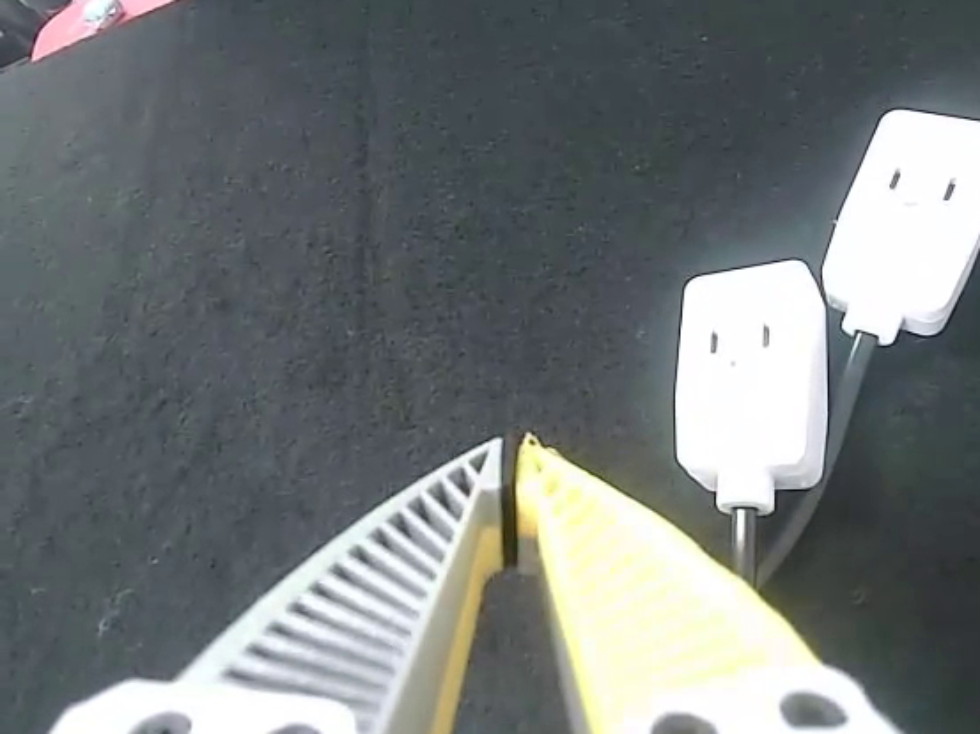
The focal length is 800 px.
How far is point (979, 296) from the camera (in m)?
0.192
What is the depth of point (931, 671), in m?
0.156
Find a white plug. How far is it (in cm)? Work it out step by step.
Location: (750, 396)
Edges: (751, 268), (751, 507)
Apparent span = 507 - 268 = 239 px
True span ≈ 5.5 cm
Distance = focal length × true span / apparent span = 800 × 5.5 / 239 = 18.4 cm
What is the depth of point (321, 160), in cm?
29.1
